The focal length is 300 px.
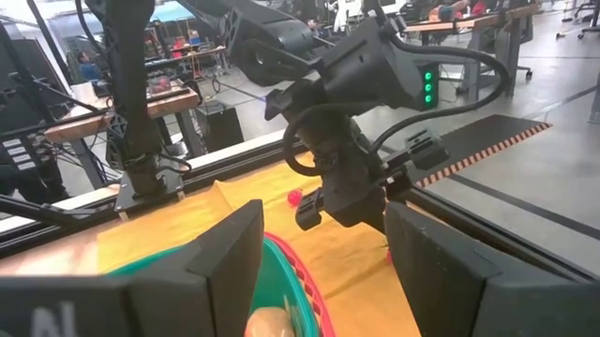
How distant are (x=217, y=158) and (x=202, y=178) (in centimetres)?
8.9

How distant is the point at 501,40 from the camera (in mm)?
3074

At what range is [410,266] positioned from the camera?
8.9 cm

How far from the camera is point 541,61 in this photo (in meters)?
3.807

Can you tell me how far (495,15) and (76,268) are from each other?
330.6cm

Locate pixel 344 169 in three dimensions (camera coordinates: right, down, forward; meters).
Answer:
(0.045, 0.004, 0.305)

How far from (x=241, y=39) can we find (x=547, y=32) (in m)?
6.446

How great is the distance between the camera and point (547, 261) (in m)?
0.300

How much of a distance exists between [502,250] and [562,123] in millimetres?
2706

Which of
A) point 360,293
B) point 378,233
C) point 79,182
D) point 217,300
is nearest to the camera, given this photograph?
point 217,300

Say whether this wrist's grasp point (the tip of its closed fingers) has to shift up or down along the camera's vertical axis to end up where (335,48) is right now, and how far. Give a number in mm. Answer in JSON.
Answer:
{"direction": "up", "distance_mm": 126}

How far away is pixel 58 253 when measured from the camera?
490mm

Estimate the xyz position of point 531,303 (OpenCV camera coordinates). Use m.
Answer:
(0.037, 0.022, 0.049)

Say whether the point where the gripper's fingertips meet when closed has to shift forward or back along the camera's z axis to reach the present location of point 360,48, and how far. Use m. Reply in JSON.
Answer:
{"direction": "forward", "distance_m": 0.150}

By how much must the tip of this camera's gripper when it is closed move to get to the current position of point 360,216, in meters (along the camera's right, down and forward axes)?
(0.050, 0.032, 0.195)

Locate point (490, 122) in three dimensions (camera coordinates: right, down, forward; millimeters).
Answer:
(1610, -368, 2557)

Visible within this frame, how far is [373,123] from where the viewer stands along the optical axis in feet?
9.821

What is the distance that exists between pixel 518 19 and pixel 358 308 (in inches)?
142.09

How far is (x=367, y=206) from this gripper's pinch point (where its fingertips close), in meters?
0.195

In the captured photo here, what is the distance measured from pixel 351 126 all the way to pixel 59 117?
6.295ft

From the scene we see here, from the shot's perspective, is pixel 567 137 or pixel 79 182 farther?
pixel 567 137

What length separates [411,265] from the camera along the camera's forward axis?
8.8 centimetres

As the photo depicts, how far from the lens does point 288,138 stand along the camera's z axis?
0.320 m

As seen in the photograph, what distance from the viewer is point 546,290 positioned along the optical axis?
0.046 meters

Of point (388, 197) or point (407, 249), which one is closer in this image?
point (407, 249)

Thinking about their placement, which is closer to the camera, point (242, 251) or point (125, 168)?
point (242, 251)

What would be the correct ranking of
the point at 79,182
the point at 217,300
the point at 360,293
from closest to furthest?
1. the point at 217,300
2. the point at 360,293
3. the point at 79,182
